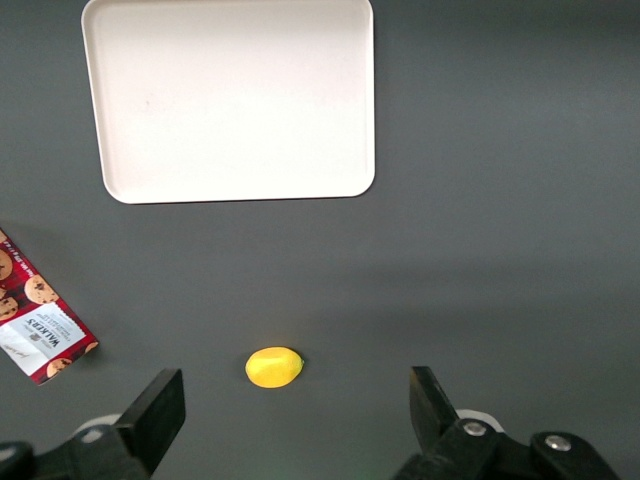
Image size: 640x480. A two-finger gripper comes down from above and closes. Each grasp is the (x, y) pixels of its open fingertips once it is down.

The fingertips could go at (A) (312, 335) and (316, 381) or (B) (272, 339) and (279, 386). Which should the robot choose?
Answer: B

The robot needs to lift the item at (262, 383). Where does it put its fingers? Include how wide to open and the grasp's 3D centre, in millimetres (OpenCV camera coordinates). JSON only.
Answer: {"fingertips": [[244, 356], [304, 356]], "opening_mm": 90, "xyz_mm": [-73, 169, 589]}

